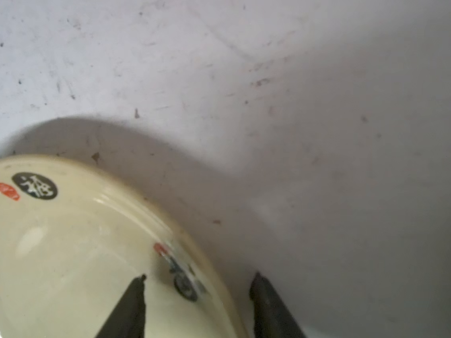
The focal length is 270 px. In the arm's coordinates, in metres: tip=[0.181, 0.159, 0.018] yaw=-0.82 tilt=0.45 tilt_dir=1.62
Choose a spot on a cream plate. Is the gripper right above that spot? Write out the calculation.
Cream plate: pixel (45, 237)
Spot straight below the gripper: (196, 291)
Gap right in the picture ≈ -0.063 m
Gap up in the picture ≈ 0.010 m
Picture right, in the arm's axes = (cos(yaw), sin(yaw)) = (cos(-0.82), sin(-0.82)) = (0.682, -0.731)
Picture up, in the arm's axes = (-sin(yaw), cos(yaw)) = (0.731, 0.682)
Move = gap right × picture right + gap up × picture up = -0.063 × (0.682, -0.731) + 0.010 × (0.731, 0.682) = (-0.036, 0.053) m
Goal = tip + move = (0.181, 0.159) + (-0.036, 0.053) = (0.145, 0.212) m
Length of the move = √((-0.036)² + 0.053²) = 0.064 m
Lined up (within 0.02 m)? 0.064 ≥ 0.02, so no
